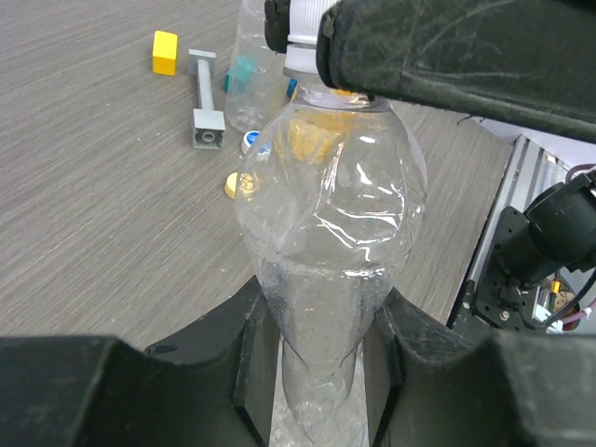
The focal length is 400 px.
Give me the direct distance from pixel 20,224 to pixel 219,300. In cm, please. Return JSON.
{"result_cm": 17.7}

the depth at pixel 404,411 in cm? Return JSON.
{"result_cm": 6.5}

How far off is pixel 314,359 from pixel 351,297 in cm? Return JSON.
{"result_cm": 2.1}

